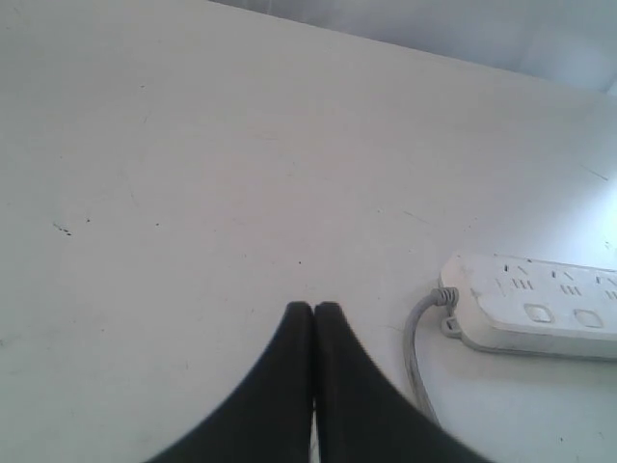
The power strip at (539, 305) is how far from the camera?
The camera is separated from the power strip at (539, 305) by 12.7 inches.
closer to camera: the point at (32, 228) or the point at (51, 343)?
Of the point at (32, 228) and the point at (51, 343), nearest the camera position is the point at (51, 343).
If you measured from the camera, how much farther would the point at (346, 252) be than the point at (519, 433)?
The point at (346, 252) is more remote from the camera than the point at (519, 433) by 3.1 inches.
